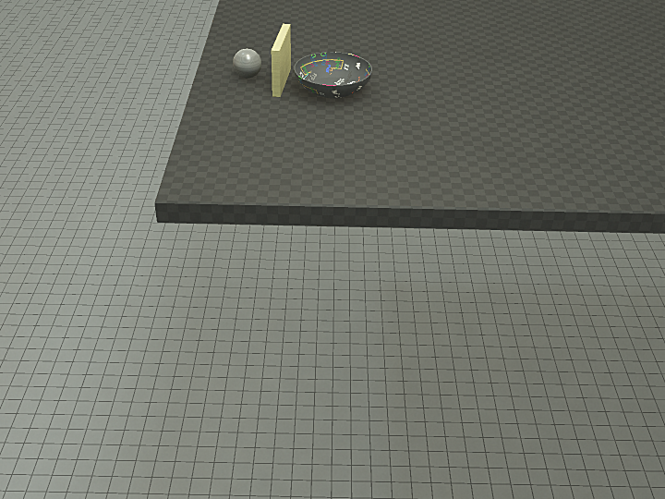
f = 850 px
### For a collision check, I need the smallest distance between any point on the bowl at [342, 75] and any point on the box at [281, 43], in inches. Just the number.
0.6

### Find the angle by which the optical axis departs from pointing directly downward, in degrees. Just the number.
53

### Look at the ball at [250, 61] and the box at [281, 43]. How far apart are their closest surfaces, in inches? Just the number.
1.0

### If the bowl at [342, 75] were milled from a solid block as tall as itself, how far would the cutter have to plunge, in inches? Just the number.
1.1

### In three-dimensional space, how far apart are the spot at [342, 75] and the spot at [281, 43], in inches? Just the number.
4.2

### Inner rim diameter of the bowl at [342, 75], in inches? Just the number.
4.1

